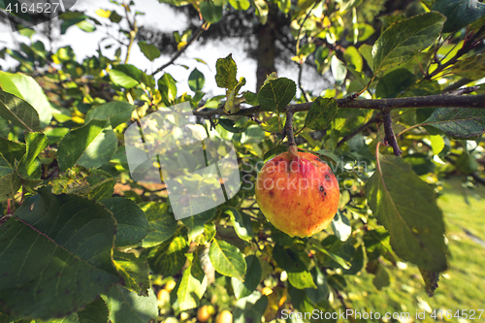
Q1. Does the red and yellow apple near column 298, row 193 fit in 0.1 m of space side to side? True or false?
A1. true

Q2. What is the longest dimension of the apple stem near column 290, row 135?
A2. 0.039 m

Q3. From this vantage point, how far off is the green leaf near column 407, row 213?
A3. 0.160 m

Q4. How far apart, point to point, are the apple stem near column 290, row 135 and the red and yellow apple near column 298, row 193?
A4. 0.047 m

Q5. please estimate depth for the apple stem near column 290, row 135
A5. 0.188 m

